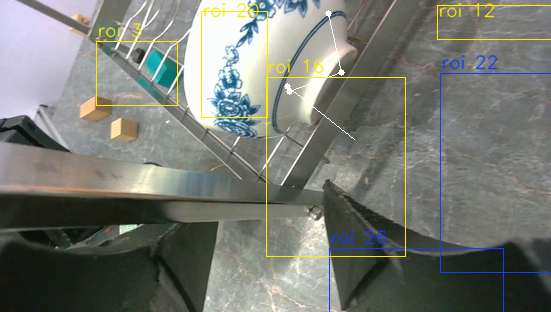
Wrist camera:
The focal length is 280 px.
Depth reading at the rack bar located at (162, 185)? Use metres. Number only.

0.091

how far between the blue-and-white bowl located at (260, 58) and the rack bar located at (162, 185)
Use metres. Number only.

0.071

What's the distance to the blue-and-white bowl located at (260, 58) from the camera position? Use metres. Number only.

0.127

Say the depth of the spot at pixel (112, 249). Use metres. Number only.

0.061

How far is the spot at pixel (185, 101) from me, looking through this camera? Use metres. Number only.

0.355

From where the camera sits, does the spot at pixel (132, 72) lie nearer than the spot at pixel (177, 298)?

no

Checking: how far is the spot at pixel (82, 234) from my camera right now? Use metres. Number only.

0.230

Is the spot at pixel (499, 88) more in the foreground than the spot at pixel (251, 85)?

no

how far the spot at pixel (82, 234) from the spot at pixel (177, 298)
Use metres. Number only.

0.199

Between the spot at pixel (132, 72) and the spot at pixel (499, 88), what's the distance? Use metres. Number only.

0.449

